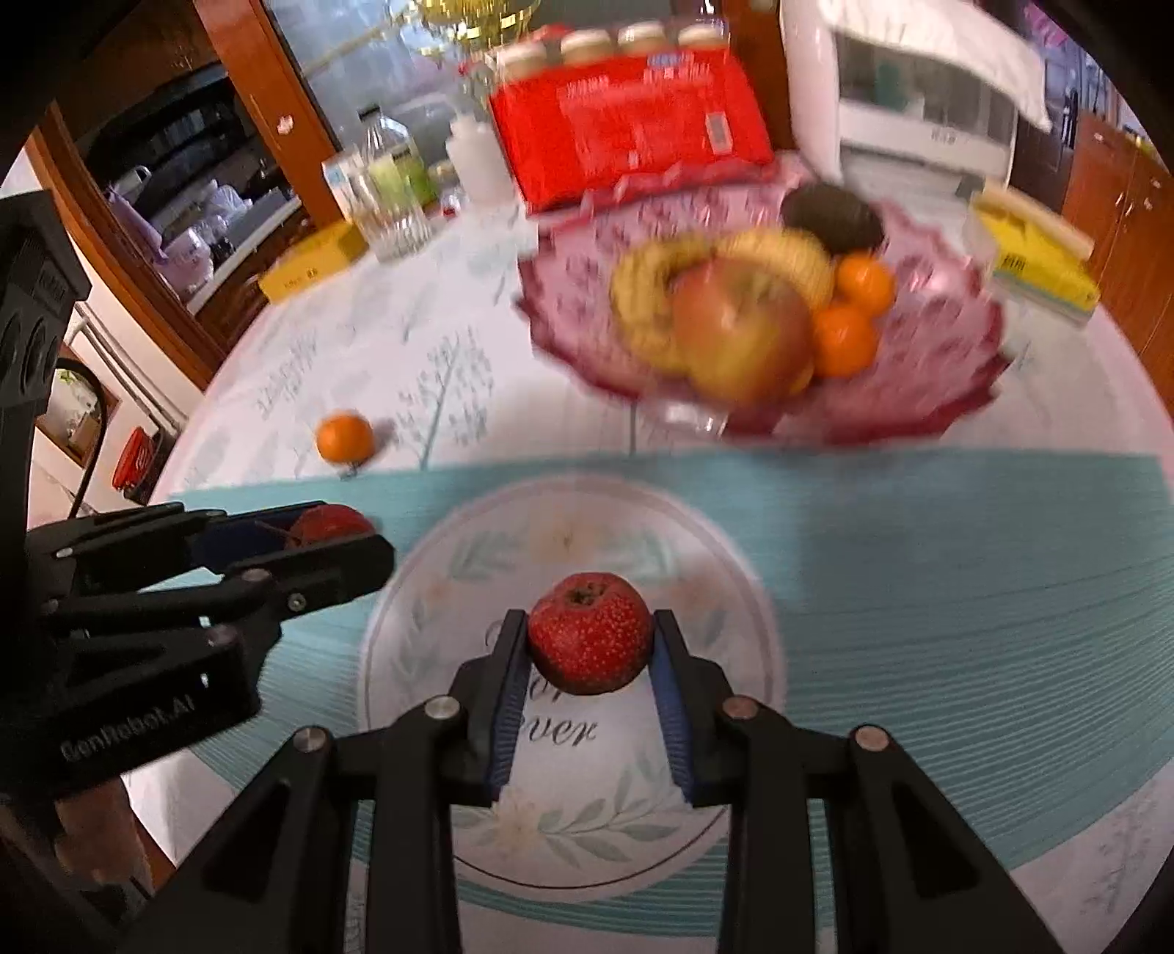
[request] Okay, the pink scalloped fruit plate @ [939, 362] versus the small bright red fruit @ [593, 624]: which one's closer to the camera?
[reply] The small bright red fruit.
